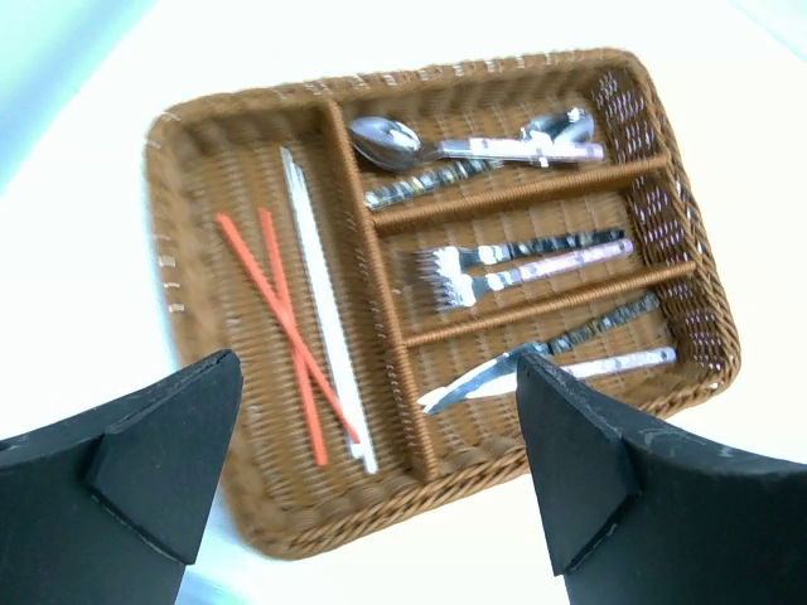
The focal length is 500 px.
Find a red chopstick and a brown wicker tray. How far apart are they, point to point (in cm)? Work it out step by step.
Red chopstick: pixel (242, 251), depth ≈ 34.8 cm
Brown wicker tray: pixel (211, 150), depth ≈ 35.0 cm
Offset across the image ≈ 7.6 cm
Depth offset = 35.0 − 34.8 = 0.2 cm
Straight-line distance = √(offset across the image² + depth offset²) = √(7.6² + 0.2²) = 7.6 cm
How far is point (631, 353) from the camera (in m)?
0.419
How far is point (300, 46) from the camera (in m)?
0.396
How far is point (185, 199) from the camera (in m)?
0.333
